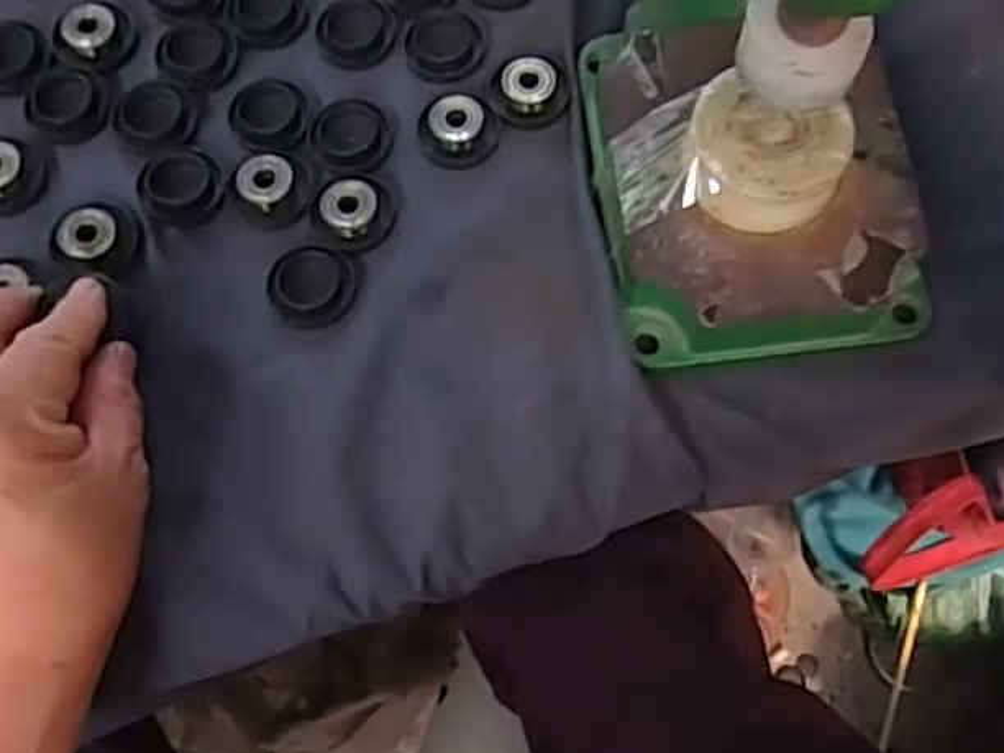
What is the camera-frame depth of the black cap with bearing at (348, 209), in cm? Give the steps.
Edges: (310, 214), (396, 214)
Real span across the line of sight ≈ 3.4 cm
Span in the image = 396 − 310 = 86 px
Focal length ≈ 980 px
Depth = focal length × real span / span in the image = 980 × 3.4 / 86 = 38.7 cm
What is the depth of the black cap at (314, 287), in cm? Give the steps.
Edges: (268, 287), (357, 287)
Real span across the line of sight ≈ 3.5 cm
Span in the image = 357 − 268 = 89 px
Depth = focal length × real span / span in the image = 980 × 3.5 / 89 = 38.5 cm
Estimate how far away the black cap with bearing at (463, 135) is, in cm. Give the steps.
Edges: (418, 130), (499, 130)
Real span across the line of sight ≈ 3.2 cm
Span in the image = 499 − 418 = 81 px
Depth = focal length × real span / span in the image = 980 × 3.2 / 81 = 38.7 cm
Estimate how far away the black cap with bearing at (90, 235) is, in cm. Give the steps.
Edges: (49, 239), (141, 239)
Real span across the line of sight ≈ 3.5 cm
Span in the image = 141 − 49 = 92 px
Depth = focal length × real span / span in the image = 980 × 3.5 / 92 = 37.3 cm
